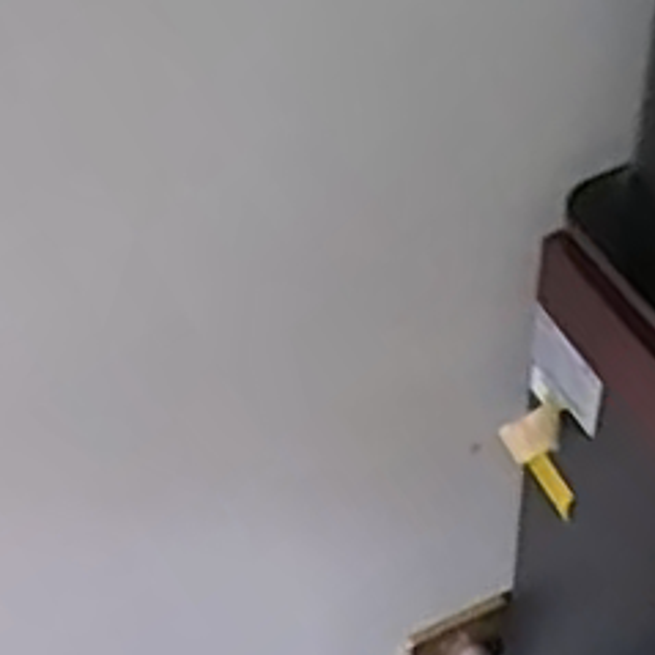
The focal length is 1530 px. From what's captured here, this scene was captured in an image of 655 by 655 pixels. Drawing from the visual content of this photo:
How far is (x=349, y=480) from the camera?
1.020 m

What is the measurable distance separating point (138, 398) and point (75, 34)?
295 mm

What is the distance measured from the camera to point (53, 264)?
2.572 ft

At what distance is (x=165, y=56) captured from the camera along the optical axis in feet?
2.347

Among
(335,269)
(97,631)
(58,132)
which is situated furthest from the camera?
(97,631)

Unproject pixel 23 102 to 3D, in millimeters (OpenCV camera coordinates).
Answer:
(-130, -96, 668)

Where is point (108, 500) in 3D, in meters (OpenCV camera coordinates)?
(-0.133, 0.105, 0.941)

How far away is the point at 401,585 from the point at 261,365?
0.821 feet

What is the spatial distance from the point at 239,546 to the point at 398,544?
0.120 metres

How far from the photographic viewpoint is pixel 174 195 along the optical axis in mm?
799

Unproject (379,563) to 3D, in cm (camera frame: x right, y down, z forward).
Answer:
(3.7, 16.7, 107.7)

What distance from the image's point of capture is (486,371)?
1.013m

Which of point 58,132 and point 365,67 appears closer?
point 58,132

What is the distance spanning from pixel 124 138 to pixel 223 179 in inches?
3.23

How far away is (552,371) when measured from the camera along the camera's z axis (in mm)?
885

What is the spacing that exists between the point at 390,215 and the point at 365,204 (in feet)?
0.075

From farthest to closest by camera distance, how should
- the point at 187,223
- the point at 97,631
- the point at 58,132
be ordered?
the point at 97,631 → the point at 187,223 → the point at 58,132

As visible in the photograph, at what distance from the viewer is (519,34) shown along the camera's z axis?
2.903ft

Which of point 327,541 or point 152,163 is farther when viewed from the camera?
point 327,541

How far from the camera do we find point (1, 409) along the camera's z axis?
84.5 cm

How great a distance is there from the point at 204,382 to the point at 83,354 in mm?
92

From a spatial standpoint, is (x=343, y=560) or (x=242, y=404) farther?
(x=343, y=560)

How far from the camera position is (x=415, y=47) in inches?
33.07
